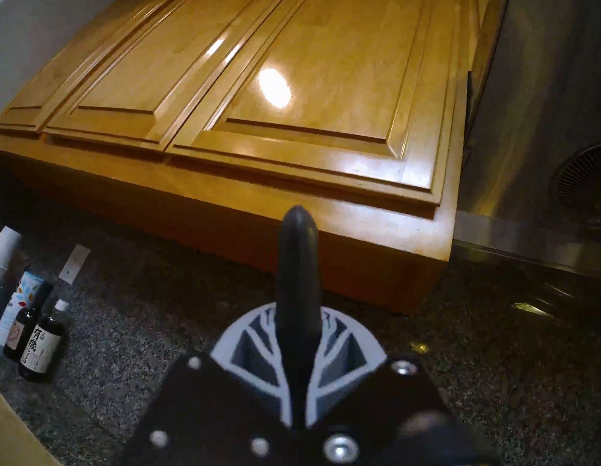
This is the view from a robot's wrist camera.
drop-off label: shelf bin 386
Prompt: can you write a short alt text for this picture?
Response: a wrist camera view of a black gripper in front of glossy wooden cabinets and a dark speckled counter with a few small bottles on the left.

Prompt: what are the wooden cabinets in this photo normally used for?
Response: they're normally used for storing things like dishes, food or other household items.

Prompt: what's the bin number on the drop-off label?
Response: bin 386

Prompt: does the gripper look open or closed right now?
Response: it looks closed, with no visible gap at the tip.

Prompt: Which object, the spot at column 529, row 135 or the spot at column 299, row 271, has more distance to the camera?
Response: The spot at column 529, row 135.

